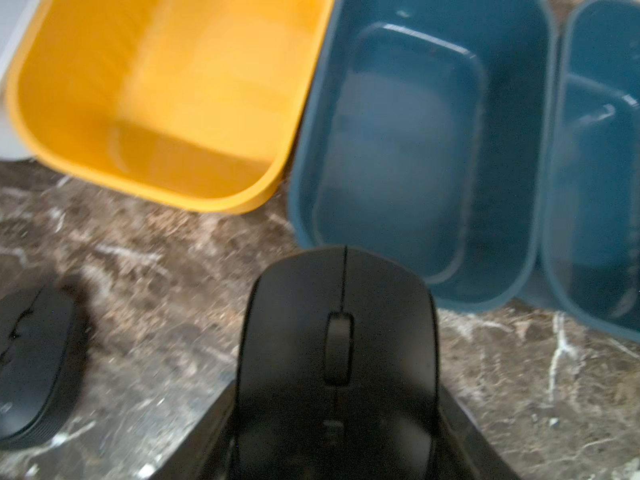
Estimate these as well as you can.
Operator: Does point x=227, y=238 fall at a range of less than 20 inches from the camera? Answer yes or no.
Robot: yes
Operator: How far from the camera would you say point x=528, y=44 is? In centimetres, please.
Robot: Approximately 20.5 centimetres.
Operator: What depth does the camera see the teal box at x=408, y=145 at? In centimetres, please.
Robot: Looks like 24.0 centimetres.
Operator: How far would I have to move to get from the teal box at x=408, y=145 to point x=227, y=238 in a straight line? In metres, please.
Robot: Roughly 0.175 metres in a straight line.
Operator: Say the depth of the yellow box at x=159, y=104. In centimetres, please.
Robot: About 23.2 centimetres from the camera.
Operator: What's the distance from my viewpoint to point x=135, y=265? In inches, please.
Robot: It's about 8.6 inches away.
